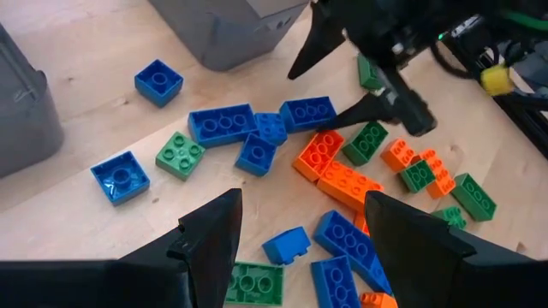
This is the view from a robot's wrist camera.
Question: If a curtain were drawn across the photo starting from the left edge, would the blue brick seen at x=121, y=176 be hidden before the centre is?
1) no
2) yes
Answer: 2)

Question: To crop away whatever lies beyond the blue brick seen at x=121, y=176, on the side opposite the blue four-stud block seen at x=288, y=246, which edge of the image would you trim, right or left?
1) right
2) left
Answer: 2)

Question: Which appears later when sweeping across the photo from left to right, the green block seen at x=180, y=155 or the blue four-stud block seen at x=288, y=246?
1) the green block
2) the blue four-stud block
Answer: 2)

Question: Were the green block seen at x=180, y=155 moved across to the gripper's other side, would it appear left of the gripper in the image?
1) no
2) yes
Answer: 1)

